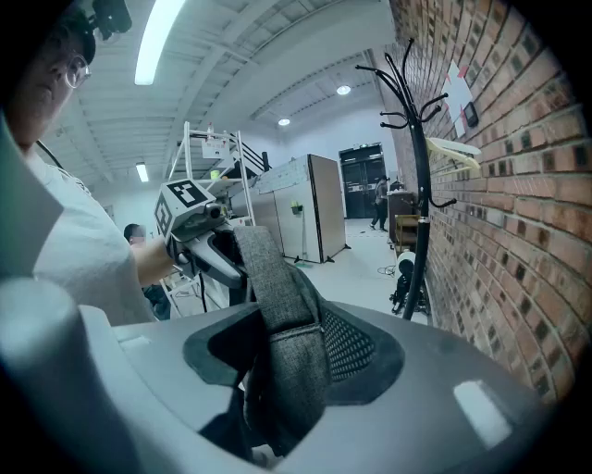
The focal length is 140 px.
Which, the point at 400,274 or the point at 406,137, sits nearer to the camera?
the point at 400,274

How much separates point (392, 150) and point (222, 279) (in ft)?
18.69

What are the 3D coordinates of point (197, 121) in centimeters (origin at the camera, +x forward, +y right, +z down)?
(172.2, -172.5, -198.3)

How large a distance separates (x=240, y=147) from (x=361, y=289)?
217.4 cm

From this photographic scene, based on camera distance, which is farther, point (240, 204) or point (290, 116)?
point (290, 116)

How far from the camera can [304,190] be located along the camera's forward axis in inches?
84.65

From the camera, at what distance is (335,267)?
7.292 ft

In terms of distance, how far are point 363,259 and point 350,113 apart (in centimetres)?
529.7

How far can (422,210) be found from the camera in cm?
42.6

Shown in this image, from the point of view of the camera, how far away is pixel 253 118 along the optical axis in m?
4.57

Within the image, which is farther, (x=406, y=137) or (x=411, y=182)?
(x=411, y=182)

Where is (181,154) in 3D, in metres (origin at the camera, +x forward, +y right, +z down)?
(1.107, -1.214, -0.861)

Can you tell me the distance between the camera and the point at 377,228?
12.801ft

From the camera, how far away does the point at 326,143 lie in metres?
4.92

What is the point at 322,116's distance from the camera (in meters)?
4.57

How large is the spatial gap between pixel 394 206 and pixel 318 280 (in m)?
1.88

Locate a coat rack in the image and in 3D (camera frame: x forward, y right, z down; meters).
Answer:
[423,185], at (0.396, 0.469, -0.185)

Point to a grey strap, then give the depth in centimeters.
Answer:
(286, 323), 9.8 centimeters

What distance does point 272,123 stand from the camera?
5055 mm
